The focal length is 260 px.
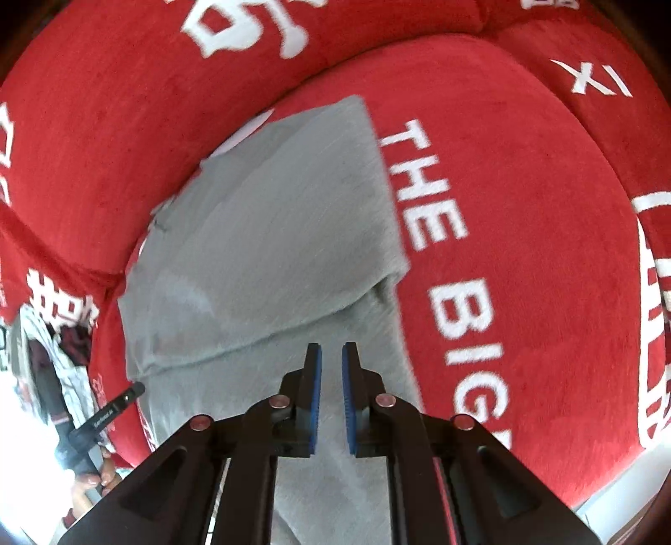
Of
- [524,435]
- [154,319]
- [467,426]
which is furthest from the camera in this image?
[154,319]

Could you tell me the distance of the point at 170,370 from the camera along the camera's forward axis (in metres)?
0.233

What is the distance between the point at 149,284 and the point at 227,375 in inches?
7.38

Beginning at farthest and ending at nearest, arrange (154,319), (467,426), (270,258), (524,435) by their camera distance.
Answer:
(154,319) > (270,258) > (524,435) > (467,426)

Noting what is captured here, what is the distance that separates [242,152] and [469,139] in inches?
7.97

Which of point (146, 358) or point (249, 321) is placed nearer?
point (249, 321)

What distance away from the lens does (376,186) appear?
0.147m

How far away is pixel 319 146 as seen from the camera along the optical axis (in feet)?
0.565

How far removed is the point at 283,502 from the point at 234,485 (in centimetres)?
17.8

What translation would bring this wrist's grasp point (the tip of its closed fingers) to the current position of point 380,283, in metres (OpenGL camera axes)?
(0.026, 0.037, -0.011)

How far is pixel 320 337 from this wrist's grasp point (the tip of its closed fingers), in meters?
0.027

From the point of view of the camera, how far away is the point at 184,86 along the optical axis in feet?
0.533

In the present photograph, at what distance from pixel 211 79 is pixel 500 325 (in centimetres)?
30.8

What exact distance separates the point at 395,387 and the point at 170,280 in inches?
9.74

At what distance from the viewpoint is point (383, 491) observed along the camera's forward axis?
0.127m

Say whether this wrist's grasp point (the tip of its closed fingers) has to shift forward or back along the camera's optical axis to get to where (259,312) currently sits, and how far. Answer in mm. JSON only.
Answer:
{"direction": "forward", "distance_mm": 48}

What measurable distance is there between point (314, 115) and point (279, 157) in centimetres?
4.6

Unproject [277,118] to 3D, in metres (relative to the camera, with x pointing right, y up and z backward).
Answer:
(-0.053, 0.165, -0.214)

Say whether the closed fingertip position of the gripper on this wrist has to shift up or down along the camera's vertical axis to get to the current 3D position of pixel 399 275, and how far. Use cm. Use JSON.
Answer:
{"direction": "up", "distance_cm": 4.2}

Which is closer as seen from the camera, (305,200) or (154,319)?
(305,200)

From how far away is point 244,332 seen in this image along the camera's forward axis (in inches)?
7.15

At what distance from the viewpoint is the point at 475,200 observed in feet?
0.438

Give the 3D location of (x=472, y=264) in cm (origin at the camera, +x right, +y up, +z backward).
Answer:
(8.0, 1.1, -13.0)

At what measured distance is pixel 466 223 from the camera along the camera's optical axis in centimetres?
13.5

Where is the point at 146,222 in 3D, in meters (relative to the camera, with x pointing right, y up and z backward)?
(-0.287, 0.096, -0.317)

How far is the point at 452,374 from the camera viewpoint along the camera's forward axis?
13.0 centimetres

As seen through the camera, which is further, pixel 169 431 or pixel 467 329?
pixel 169 431
